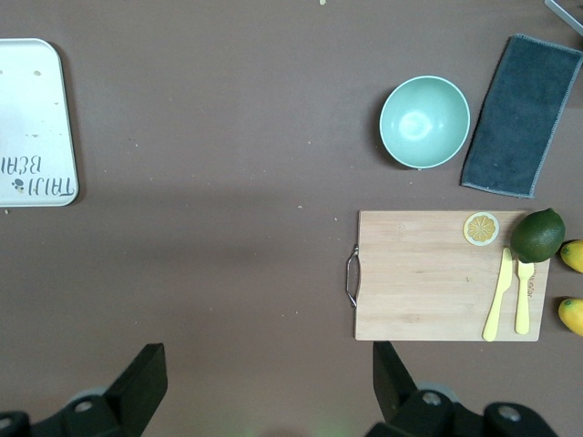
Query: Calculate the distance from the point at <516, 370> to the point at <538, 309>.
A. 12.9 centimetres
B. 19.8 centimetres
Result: A
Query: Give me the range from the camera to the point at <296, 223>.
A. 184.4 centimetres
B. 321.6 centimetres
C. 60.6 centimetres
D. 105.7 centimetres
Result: C
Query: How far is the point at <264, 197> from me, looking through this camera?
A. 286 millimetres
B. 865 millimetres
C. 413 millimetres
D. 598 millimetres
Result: D
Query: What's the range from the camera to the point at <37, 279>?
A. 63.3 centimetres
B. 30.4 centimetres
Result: A
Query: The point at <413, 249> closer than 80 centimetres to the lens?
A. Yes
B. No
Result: A
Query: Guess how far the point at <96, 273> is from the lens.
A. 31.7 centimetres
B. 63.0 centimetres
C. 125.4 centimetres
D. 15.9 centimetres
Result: B
